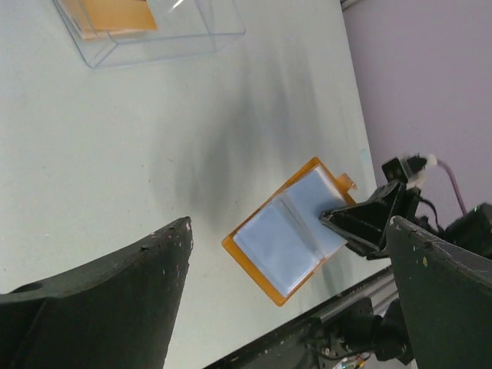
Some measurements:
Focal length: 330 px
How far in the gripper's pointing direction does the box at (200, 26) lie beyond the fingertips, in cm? Estimated 38.9 centimetres.
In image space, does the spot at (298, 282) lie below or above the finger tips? In the image, the spot at (298, 282) is below the finger tips.
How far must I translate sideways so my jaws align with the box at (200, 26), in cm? Estimate: 12.7 centimetres left.
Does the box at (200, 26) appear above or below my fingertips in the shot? The box at (200, 26) appears above the fingertips in the shot.
